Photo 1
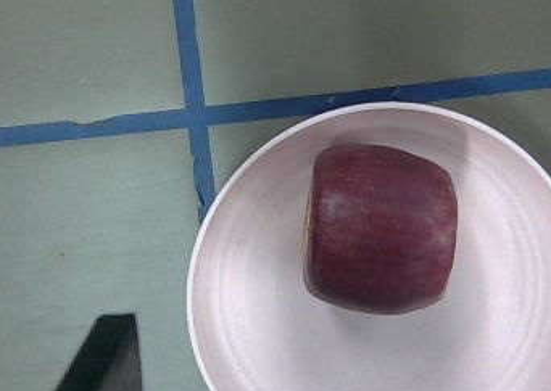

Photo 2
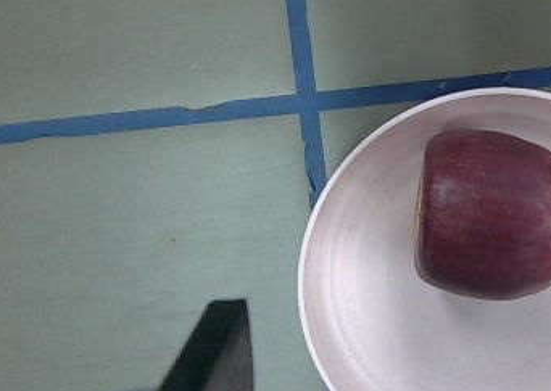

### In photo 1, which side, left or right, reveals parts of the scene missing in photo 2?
right

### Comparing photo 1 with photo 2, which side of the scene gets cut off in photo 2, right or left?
right

